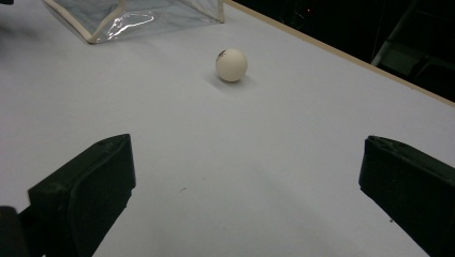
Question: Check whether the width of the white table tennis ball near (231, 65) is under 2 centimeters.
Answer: No.

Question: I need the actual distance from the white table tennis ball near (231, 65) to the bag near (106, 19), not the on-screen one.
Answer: Around 18.2 centimeters.

